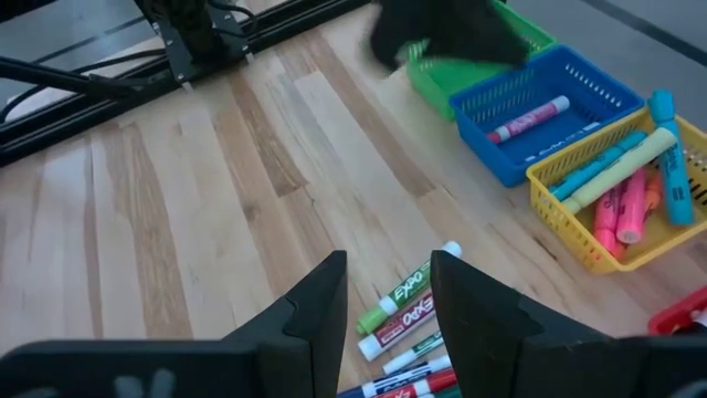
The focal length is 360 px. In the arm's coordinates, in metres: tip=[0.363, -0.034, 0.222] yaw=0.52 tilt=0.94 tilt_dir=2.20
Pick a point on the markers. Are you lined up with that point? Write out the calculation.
Markers: pixel (407, 321)
Spot straight below the gripper: (407, 369)
Offset right in the picture ≈ 0.003 m
Offset up in the picture ≈ 0.037 m
Picture right, in the arm's axes = (cos(yaw), sin(yaw)) = (cos(0.52), sin(0.52)) = (0.868, 0.497)
Picture up, in the arm's axes = (-sin(yaw), cos(yaw)) = (-0.497, 0.868)
Move = offset right * picture right + offset up * picture up = 0.003 * (0.868, 0.497) + 0.037 * (-0.497, 0.868) = (-0.016, 0.034) m
Target = tip + move = (0.363, -0.034) + (-0.016, 0.034) = (0.347, 0.000) m
Length of the move = sqrt((-0.016)^2 + 0.034^2) = 0.038 m
Lined up (within 0.02 m)? 0.038 >= 0.02, so no
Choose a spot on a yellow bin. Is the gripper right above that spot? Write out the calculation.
Yellow bin: pixel (623, 181)
Spot straight below the gripper: (407, 369)
Offset right in the picture ≈ 0.215 m
Offset up in the picture ≈ 0.154 m
Picture right, in the arm's axes = (cos(yaw), sin(yaw)) = (cos(0.52), sin(0.52)) = (0.868, 0.497)
Picture up, in the arm's axes = (-sin(yaw), cos(yaw)) = (-0.497, 0.868)
Move = offset right * picture right + offset up * picture up = 0.215 * (0.868, 0.497) + 0.154 * (-0.497, 0.868) = (0.110, 0.241) m
Target = tip + move = (0.363, -0.034) + (0.110, 0.241) = (0.473, 0.207) m
Length of the move = sqrt(0.110^2 + 0.241^2) = 0.265 m
Lined up (within 0.02 m)? 0.265 >= 0.02, so no
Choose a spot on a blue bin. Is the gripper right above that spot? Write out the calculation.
Blue bin: pixel (527, 119)
Spot straight below the gripper: (407, 369)
Offset right in the picture ≈ 0.154 m
Offset up in the picture ≈ 0.252 m
Picture right, in the arm's axes = (cos(yaw), sin(yaw)) = (cos(0.52), sin(0.52)) = (0.868, 0.497)
Picture up, in the arm's axes = (-sin(yaw), cos(yaw)) = (-0.497, 0.868)
Move = offset right * picture right + offset up * picture up = 0.154 * (0.868, 0.497) + 0.252 * (-0.497, 0.868) = (0.008, 0.295) m
Target = tip + move = (0.363, -0.034) + (0.008, 0.295) = (0.371, 0.261) m
Length of the move = sqrt(0.008^2 + 0.295^2) = 0.295 m
Lined up (within 0.02 m)? 0.295 >= 0.02, so no
